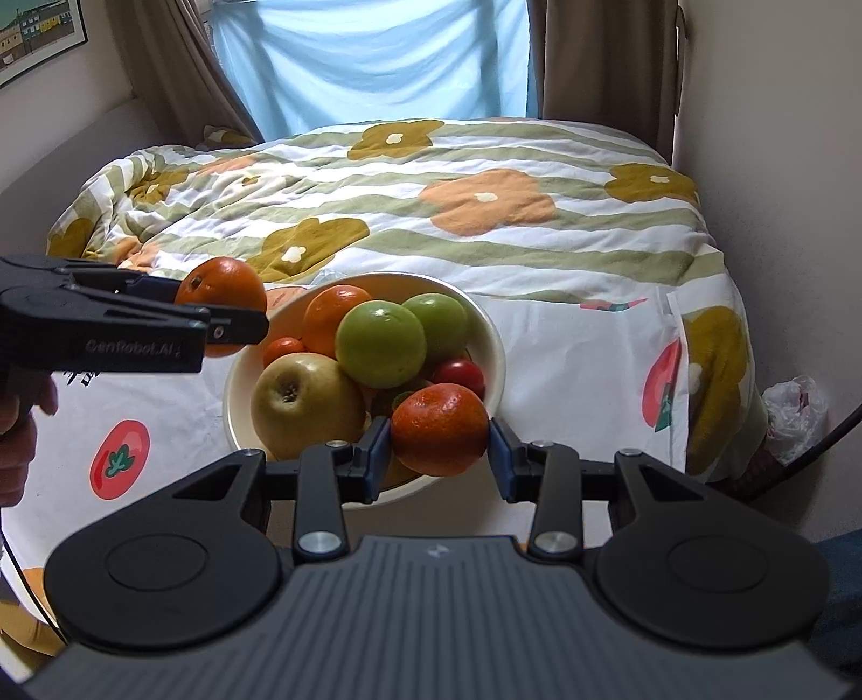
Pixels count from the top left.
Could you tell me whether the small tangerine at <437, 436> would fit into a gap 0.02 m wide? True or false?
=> false
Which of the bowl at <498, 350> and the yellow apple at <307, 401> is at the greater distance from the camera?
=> bowl
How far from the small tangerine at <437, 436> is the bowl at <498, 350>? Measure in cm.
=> 14.7
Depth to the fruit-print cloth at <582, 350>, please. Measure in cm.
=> 29.8
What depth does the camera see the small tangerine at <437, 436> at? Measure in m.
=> 0.125
